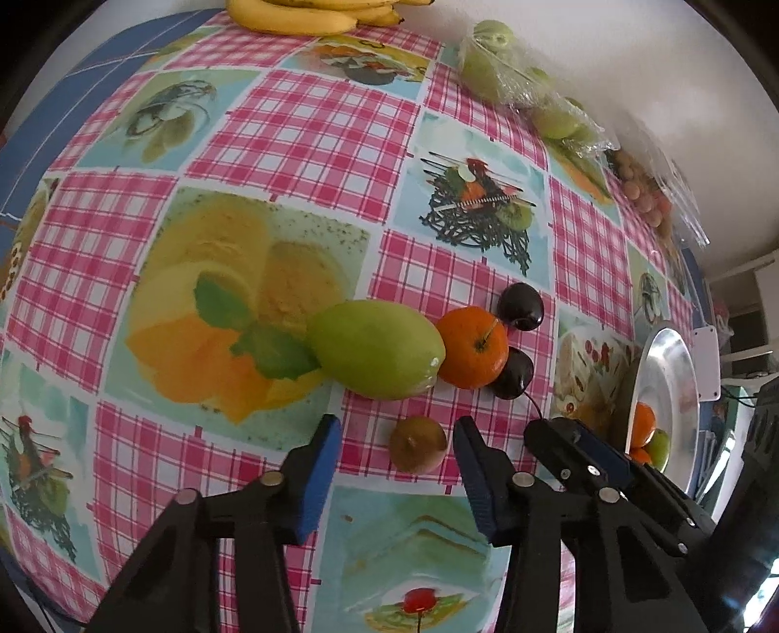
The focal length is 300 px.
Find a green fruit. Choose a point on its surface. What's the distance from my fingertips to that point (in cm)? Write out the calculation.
Where the fingertips would meet: at (394, 420), depth: about 13.1 cm
Green fruit: at (382, 350), depth: about 10.2 cm
Ahead = object depth - fingertip depth = 10.2 - 13.1 = -2.9 cm
Right of the fingertips: about -0.4 cm
Down from the fingertips: about -3.2 cm
Distance = sqrt(ahead^2 + right^2 + down^2) = sqrt((-2.9)^2 + (-0.4)^2 + (-3.2)^2) = 4.3 cm
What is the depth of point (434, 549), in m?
0.127
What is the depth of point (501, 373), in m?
0.138
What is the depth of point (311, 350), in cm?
12.6
